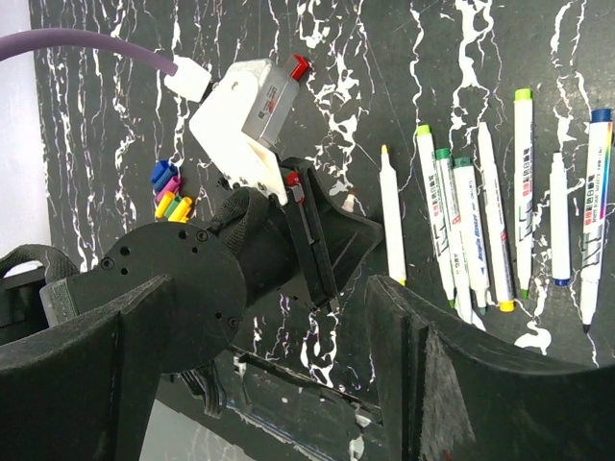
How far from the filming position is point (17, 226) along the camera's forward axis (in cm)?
71.7

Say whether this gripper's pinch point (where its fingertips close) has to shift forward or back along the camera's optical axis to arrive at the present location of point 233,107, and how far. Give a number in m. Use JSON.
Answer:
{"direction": "forward", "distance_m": 0.060}

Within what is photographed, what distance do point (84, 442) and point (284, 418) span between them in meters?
0.395

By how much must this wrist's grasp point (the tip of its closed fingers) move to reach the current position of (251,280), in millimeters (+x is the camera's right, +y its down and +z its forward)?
(-17, 9, 79)

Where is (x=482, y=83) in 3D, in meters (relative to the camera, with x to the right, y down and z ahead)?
(0.117, -0.099, 0.283)

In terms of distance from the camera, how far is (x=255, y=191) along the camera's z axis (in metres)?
0.227

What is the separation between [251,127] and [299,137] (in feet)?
0.567

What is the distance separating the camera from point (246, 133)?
0.208 meters

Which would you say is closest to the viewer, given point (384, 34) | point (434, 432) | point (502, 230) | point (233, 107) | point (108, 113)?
point (434, 432)

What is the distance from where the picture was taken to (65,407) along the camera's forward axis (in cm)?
7.4

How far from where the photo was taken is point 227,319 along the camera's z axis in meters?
0.155

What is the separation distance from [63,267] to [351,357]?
10.27 inches

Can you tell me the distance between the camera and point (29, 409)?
2.49 inches

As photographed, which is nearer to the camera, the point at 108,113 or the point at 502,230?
the point at 502,230

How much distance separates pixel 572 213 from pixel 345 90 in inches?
7.41

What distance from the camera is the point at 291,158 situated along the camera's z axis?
0.823ft

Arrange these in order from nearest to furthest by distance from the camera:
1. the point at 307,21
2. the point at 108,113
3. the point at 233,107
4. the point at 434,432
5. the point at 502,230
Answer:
the point at 434,432
the point at 233,107
the point at 502,230
the point at 307,21
the point at 108,113

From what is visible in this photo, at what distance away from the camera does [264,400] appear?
18.02 inches

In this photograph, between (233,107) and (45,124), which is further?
(45,124)

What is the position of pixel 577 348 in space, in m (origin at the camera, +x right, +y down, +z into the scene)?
(0.173, 0.076, 0.271)

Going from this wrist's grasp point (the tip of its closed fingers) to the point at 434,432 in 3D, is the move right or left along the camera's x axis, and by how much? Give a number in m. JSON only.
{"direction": "right", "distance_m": 0.040}

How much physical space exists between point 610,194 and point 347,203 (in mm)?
180

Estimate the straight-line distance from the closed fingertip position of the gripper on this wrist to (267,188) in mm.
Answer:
91

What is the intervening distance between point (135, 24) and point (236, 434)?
0.511 metres

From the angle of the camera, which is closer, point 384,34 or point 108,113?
point 384,34

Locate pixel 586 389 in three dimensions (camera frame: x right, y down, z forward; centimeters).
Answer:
(3.1, 1.8, 4.7)

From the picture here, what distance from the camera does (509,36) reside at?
10.63 inches
